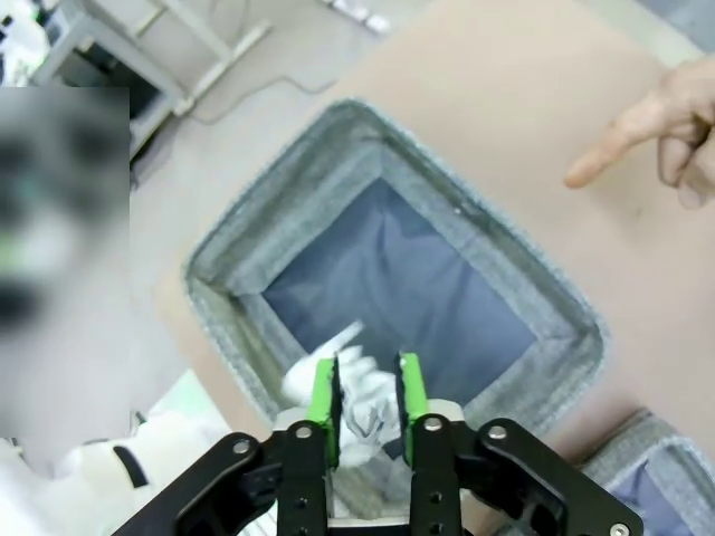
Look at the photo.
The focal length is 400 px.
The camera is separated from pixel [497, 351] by 12.5 inches.
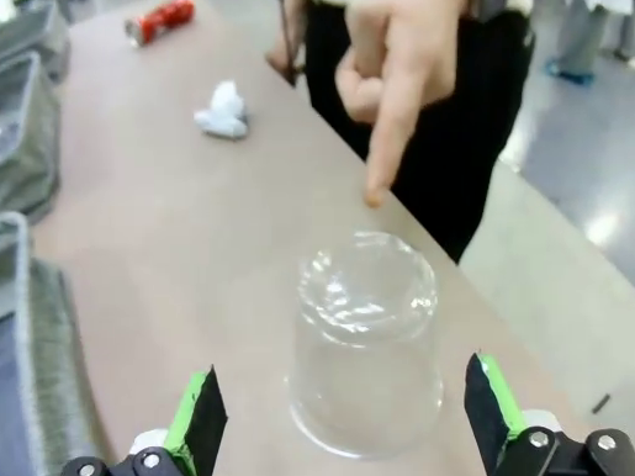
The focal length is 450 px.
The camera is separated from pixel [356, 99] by 11.0 inches.
